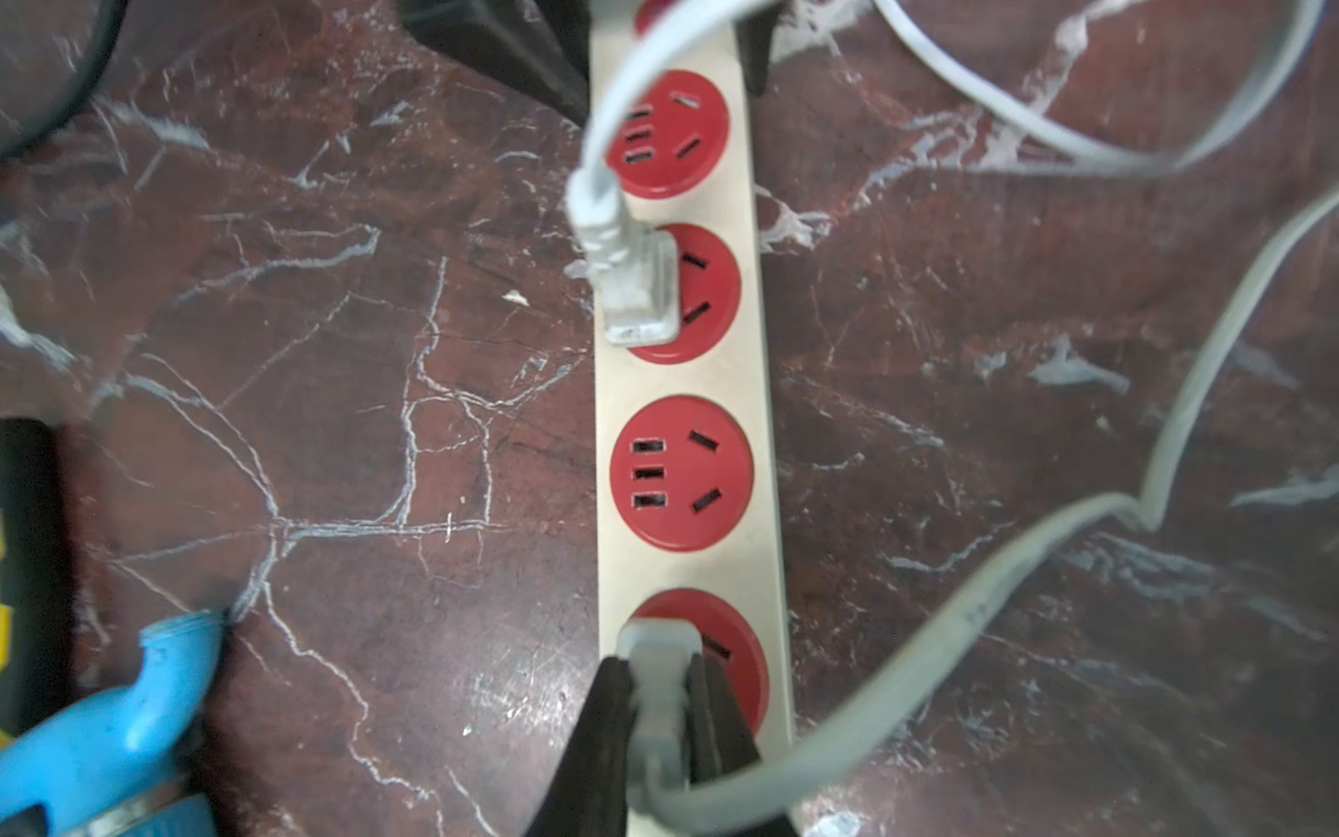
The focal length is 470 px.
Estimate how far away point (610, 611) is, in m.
0.123
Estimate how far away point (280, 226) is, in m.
0.192
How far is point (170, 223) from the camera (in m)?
0.202
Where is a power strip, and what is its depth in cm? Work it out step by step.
Position in the image: (732, 568)
Opposite edges: (595, 405), (768, 393)
Apparent size = √((768 - 595)² + (405 - 393)²) = 173 px
True size ≈ 4.7 cm
Distance from the camera = focal length × true size / apparent size = 470 × 4.7 / 173 = 12.8 cm
